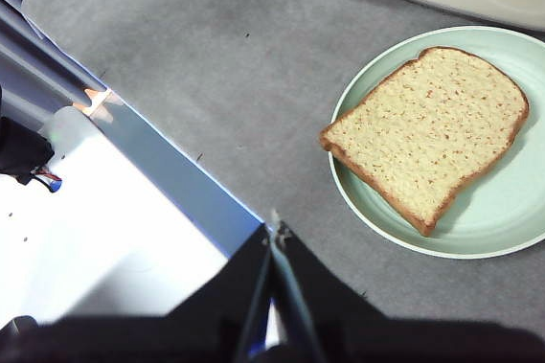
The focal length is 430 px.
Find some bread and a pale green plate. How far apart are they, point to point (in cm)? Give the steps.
Bread: at (443, 117), depth ≈ 34.2 cm
Pale green plate: at (518, 204), depth ≈ 31.6 cm
Difference across the image ≈ 7.9 cm
Depth difference = 34.2 - 31.6 = 2.6 cm
Distance = √(difference across the image² + depth difference²) = √(7.9² + 2.6²) = 8.3 cm
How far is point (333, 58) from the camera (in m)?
0.440
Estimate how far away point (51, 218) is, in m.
0.490
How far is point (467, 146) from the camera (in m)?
0.326
